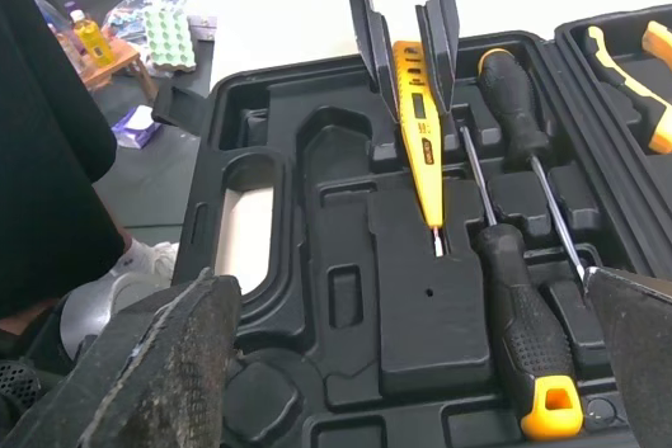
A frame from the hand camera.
> Jaw opening for the yellow screwdriver at (421, 122)? Reply in plain English.
Close to 0.7 inches.
> The yellow screwdriver at (421, 122) — depth? Reply in plain English.
Approximately 9.4 inches.
